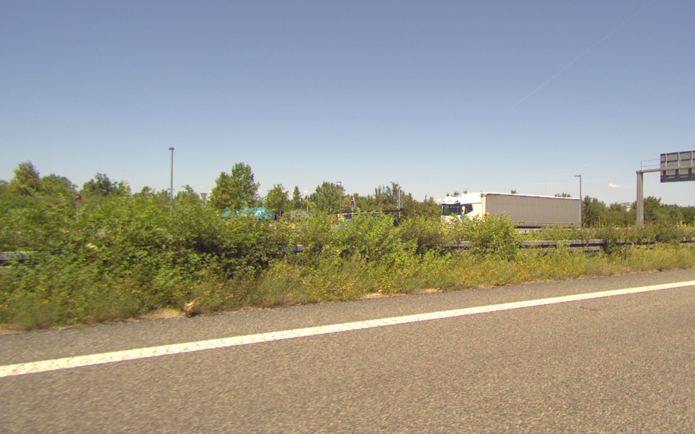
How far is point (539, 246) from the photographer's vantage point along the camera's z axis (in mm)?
11190

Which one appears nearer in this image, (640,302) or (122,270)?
(122,270)

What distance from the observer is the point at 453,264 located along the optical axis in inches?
345

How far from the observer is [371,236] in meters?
8.63

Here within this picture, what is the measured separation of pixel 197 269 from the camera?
22.6 ft

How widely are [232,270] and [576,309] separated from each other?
5252mm

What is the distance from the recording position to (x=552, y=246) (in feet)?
34.8

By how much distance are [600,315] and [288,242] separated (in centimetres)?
494

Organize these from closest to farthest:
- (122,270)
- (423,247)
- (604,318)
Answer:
(604,318) → (122,270) → (423,247)

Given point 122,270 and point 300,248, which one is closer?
point 122,270

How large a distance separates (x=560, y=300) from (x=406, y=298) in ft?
8.23

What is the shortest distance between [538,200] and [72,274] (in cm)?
4395

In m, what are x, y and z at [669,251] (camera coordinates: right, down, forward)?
(9.19, 0.93, 12.39)

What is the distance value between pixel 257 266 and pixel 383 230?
2.59m

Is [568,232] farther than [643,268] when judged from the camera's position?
Yes

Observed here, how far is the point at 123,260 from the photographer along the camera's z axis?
682cm

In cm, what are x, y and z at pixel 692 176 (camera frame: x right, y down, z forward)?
(3493, -393, 4367)

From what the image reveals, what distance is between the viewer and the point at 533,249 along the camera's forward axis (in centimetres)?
1073

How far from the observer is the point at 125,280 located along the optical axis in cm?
626

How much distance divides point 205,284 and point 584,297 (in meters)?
6.22

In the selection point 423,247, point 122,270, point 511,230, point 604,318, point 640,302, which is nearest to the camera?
point 604,318

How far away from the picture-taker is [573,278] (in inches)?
366

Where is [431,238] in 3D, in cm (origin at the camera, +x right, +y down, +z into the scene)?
(180, 45, 951)
